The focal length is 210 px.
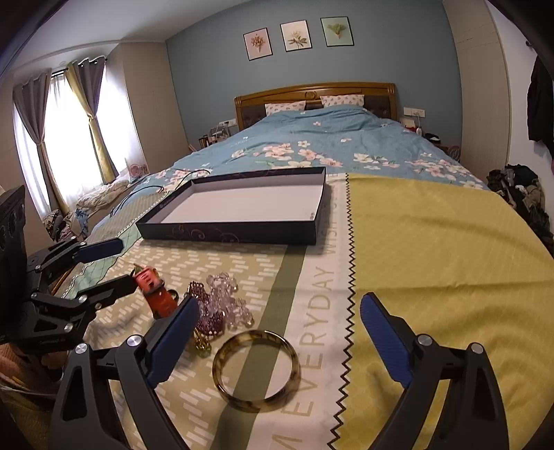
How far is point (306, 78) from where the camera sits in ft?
5.86

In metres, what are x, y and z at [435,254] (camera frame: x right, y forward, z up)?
(0.169, 0.181, -0.016)

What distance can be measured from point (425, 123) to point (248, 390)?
2612mm

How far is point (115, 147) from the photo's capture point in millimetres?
1889

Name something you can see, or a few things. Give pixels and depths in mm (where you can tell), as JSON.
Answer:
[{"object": "watch", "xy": [156, 291], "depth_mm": 144}, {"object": "bangle", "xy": [256, 370]}, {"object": "cloth", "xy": [433, 242], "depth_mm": 196}, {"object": "blue floral duvet", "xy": [329, 145], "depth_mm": 929}]

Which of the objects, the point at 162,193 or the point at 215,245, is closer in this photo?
the point at 215,245

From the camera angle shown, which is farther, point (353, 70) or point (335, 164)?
point (353, 70)

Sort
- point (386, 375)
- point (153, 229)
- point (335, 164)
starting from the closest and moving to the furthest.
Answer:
point (386, 375) < point (153, 229) < point (335, 164)

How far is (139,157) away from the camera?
6.787 ft

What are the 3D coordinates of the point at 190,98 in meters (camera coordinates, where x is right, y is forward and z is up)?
(-1.195, 2.259, 1.929)

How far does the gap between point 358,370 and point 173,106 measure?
3.28 m

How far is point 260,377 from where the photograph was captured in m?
0.12

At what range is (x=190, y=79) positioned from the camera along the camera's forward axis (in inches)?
81.43

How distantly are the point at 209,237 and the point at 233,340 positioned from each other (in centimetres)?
15.3

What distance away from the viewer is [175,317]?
0.09 meters

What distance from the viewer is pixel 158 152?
2228mm

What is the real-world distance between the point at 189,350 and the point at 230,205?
0.843 feet

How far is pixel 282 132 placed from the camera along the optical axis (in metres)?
1.16
